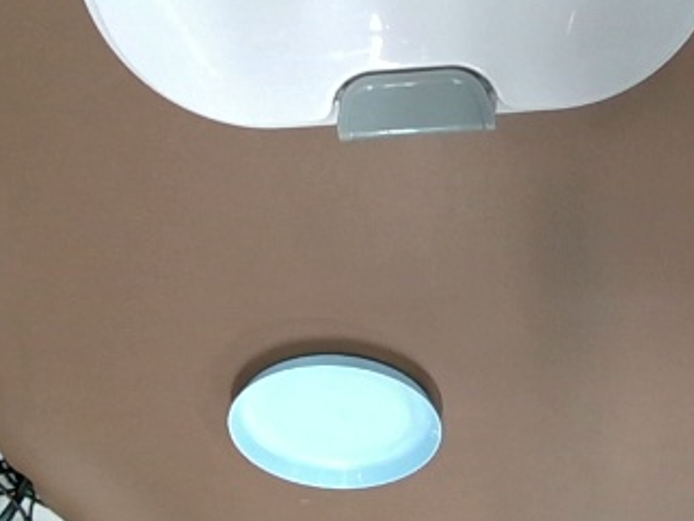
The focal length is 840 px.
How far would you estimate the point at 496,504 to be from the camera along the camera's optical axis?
2.774 feet

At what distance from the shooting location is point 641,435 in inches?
29.41

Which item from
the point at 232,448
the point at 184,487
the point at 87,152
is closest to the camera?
the point at 87,152

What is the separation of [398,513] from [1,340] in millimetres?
416

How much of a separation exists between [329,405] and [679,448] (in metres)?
0.335

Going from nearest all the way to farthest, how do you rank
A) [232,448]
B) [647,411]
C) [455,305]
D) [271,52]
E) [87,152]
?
[271,52], [87,152], [455,305], [647,411], [232,448]

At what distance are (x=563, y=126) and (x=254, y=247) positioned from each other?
237mm

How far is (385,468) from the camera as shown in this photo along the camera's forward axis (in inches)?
30.85

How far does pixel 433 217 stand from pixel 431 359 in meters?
0.157

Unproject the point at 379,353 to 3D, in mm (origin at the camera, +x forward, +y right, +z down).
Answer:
(690, 28, 76)

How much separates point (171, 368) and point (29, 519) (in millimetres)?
317

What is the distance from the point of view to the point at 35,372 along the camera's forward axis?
740mm

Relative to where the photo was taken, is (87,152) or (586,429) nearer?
(87,152)

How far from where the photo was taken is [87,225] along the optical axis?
2.019 ft

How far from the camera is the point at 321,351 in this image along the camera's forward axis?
0.693 metres

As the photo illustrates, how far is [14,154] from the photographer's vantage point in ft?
1.895

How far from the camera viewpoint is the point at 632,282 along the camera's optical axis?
24.04 inches

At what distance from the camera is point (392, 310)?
2.141 ft

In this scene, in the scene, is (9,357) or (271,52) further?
(9,357)

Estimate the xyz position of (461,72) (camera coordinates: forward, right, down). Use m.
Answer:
(0.326, 0.045, -0.073)

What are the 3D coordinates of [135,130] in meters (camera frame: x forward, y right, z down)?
(0.555, -0.131, -0.082)

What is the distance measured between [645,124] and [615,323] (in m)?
0.190

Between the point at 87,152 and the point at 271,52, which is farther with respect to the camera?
the point at 87,152
